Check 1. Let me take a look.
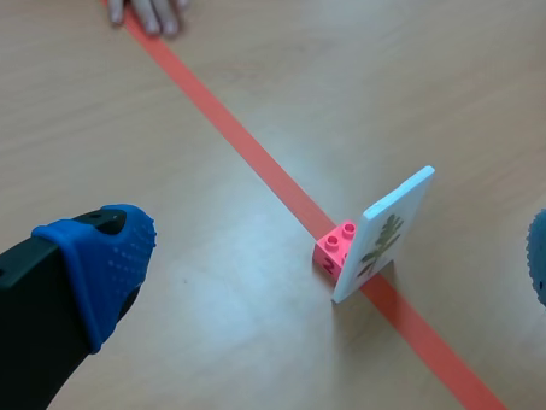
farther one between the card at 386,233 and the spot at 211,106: spot at 211,106
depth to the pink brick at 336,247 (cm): 30
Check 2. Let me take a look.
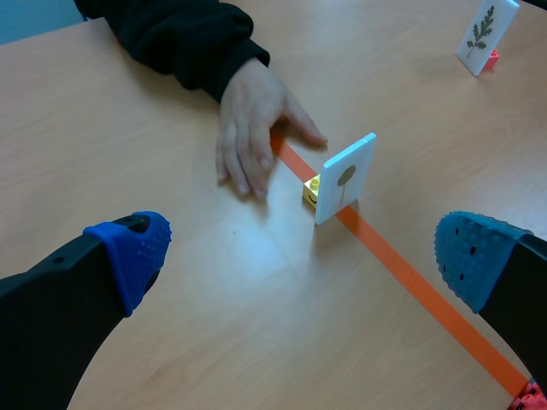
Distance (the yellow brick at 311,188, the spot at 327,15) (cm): 32
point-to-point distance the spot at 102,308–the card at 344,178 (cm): 23
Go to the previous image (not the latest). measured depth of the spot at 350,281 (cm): 28
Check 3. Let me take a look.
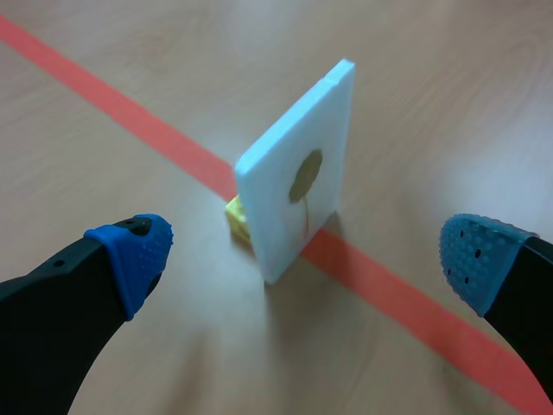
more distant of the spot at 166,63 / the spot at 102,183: spot at 166,63
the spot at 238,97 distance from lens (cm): 22
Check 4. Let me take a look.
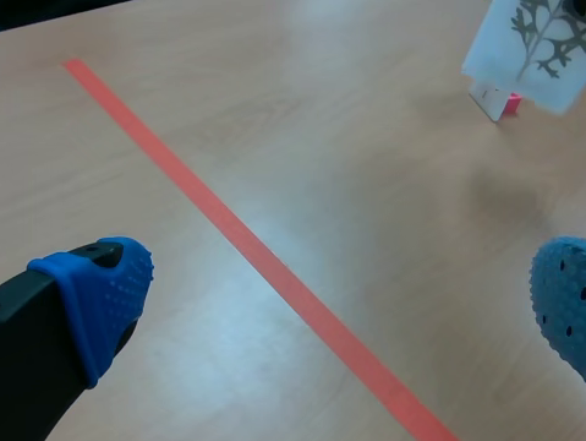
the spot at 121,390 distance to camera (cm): 28
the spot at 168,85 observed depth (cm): 47
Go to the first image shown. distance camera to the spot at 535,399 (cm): 27
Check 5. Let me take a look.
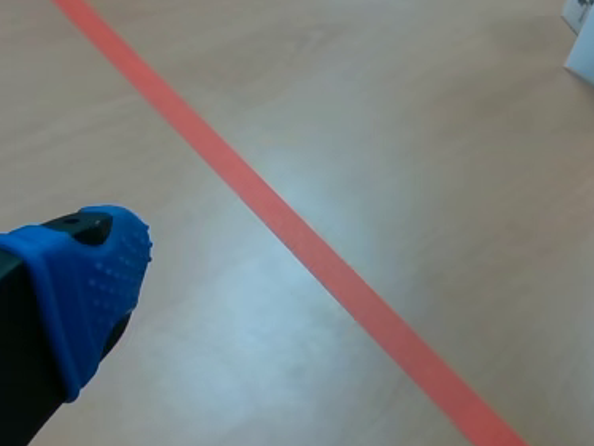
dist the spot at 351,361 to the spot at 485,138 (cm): 18
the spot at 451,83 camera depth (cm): 43
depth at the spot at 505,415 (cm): 30
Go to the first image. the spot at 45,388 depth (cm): 8
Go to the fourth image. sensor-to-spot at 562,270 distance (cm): 10
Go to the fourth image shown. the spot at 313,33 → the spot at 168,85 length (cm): 18
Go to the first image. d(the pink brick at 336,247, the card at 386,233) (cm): 4
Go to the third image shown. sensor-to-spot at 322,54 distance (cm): 24
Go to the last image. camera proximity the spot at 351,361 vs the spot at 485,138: spot at 351,361
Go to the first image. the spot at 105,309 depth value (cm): 10
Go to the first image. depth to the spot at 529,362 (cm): 28
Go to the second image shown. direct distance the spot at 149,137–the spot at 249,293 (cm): 21
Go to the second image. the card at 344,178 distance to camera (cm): 28
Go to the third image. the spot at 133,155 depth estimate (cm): 19
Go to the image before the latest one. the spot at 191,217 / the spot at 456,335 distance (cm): 21
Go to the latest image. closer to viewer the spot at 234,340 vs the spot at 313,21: spot at 234,340
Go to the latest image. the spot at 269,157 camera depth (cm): 38
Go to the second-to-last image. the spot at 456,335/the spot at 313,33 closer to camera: spot at 456,335
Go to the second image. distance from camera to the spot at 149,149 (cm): 35
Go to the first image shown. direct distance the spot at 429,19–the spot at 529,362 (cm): 35
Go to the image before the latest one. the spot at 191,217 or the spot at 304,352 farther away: spot at 191,217
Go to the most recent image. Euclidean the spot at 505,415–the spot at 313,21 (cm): 31
